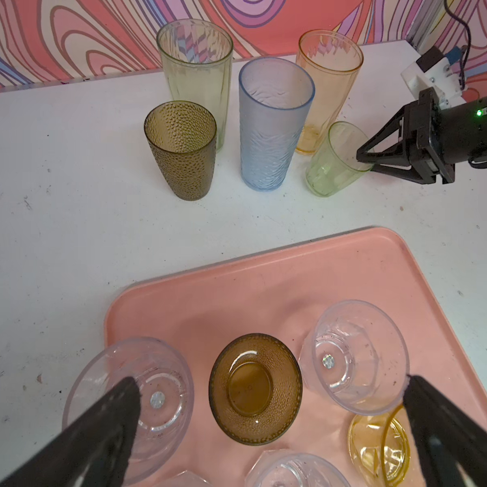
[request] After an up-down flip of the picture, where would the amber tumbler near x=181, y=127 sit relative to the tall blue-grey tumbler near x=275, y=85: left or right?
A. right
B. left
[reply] B
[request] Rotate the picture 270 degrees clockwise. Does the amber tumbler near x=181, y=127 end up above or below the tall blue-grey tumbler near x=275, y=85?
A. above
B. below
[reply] B
